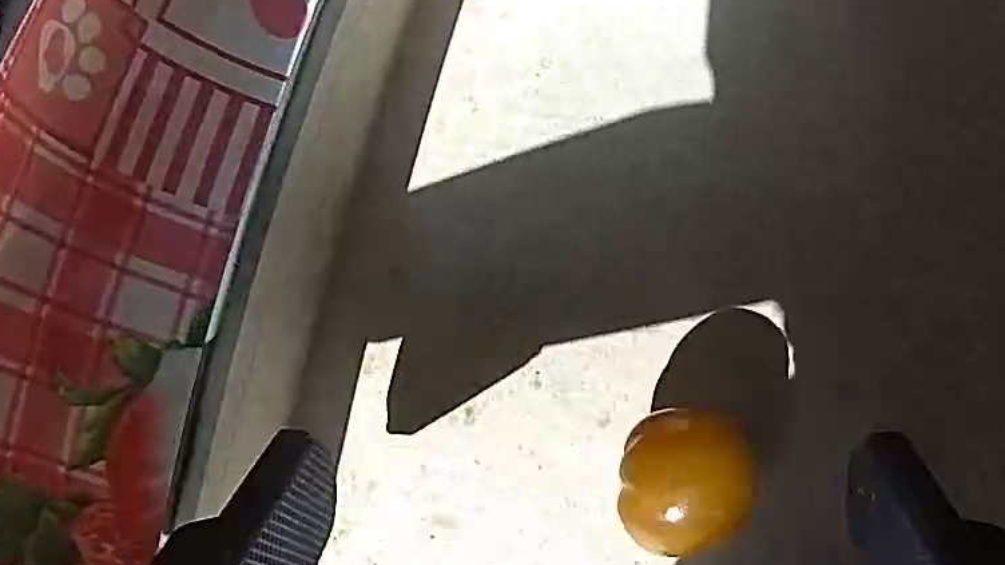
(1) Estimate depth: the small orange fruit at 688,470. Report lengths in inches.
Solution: 4.8
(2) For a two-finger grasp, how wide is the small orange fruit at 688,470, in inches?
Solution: 0.8
